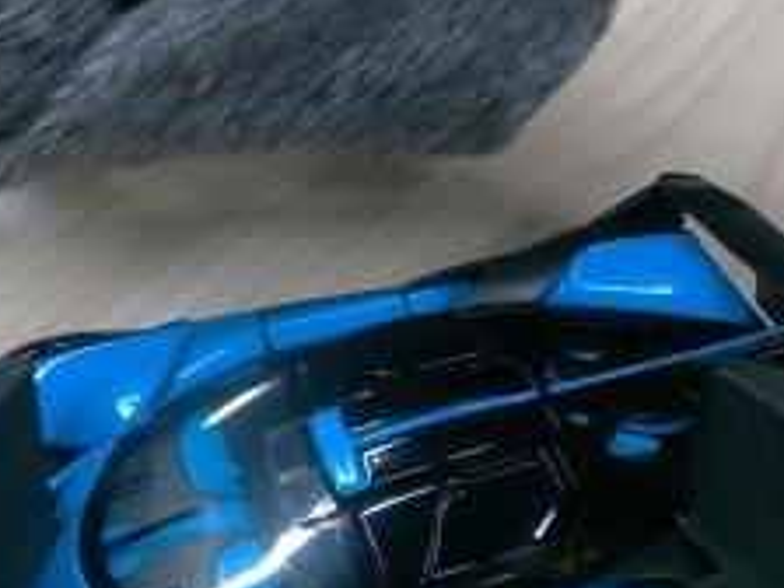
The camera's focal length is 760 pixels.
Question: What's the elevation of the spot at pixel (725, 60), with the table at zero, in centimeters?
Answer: approximately 0.0 centimeters

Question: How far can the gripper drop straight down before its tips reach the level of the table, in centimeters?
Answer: approximately 1.8 centimeters

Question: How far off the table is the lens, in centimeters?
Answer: approximately 11.2 centimeters

